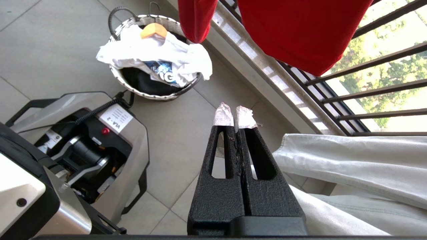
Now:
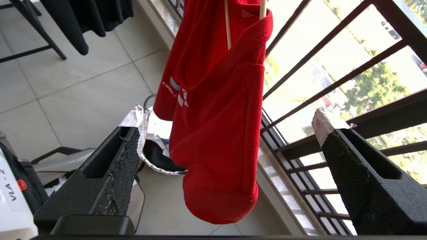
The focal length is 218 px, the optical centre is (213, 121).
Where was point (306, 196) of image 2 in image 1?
[308, 87]
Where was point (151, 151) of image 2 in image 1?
[137, 80]
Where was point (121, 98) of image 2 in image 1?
[77, 29]
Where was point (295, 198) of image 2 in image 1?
[296, 92]
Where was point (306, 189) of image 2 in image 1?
[307, 80]
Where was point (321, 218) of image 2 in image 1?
[325, 104]
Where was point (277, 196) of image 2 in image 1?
[277, 94]
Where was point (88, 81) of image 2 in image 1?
[25, 16]
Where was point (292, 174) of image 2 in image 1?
[291, 69]
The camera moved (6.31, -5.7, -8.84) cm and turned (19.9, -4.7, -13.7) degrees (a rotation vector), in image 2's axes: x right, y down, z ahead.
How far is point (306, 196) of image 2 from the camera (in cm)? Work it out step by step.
Same point in image 1: (308, 87)
Lens distortion: small
With the camera's turn undone = (308, 87) rotated by (-19.9, 4.7, 13.7) degrees = (329, 191)
Disparity in x = 329 - 306 = 23 px
Pixels from centre = 329 - 213 = 116 px
Depth = (focal length * move right - pixels from centre * move ahead) / disparity = (218 * 6.31 - 116 * (-8.84)) / 23 = (1375.58 - (-1025.44)) / 23 = 2401.02 / 23 = 104.4 cm
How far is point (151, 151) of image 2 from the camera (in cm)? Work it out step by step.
Same point in image 1: (137, 80)
Lens distortion: small
With the camera's turn undone = (137, 80) rotated by (-19.9, 4.7, 13.7) degrees = (160, 142)
Disparity in x = 160 - 151 = 9 px, too small to triangulate
Estimated depth ~ 102.8 cm
